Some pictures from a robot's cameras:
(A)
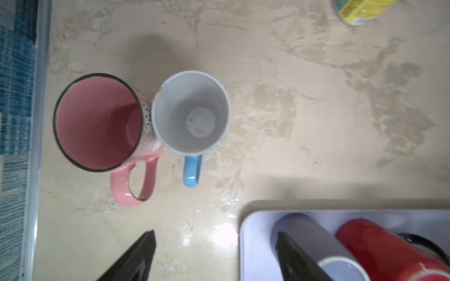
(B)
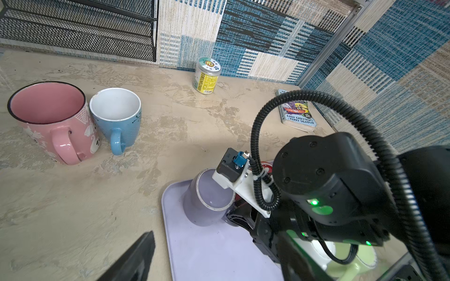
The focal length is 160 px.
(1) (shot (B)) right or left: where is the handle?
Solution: left
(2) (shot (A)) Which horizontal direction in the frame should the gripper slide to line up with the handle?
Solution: left
